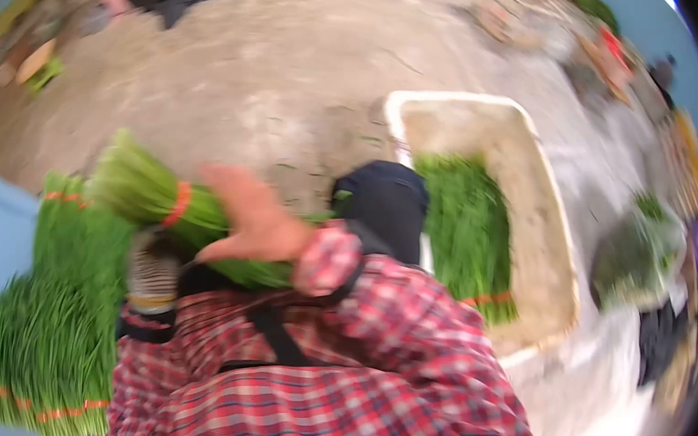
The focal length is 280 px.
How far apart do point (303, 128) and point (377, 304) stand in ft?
2.719

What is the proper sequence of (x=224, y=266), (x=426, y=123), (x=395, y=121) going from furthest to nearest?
(x=426, y=123) > (x=395, y=121) > (x=224, y=266)

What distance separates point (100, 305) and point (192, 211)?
2.068 ft

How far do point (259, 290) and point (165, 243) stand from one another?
0.165m

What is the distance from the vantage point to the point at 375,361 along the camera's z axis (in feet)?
0.979

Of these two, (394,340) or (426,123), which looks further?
(426,123)

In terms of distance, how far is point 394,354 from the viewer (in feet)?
0.903

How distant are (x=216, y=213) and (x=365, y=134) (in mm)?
759

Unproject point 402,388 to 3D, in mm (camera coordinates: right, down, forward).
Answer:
(49, 137, 194)

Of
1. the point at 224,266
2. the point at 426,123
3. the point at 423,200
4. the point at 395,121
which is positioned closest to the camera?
the point at 224,266

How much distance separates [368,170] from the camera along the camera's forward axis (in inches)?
19.12

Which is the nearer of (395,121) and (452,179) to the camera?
(395,121)

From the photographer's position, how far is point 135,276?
26.1 cm

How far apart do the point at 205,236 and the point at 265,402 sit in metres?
0.207

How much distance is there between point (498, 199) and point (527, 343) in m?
0.450

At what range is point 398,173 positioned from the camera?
1.593 feet

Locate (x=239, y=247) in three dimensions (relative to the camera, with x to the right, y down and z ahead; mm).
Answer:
(-116, 32, 280)

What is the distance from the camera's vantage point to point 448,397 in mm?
190

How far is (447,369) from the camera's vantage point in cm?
21.9

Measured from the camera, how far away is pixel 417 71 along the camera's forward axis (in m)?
1.050

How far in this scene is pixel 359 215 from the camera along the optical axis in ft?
1.556

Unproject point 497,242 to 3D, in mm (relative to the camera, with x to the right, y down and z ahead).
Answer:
(468, 73, 780)
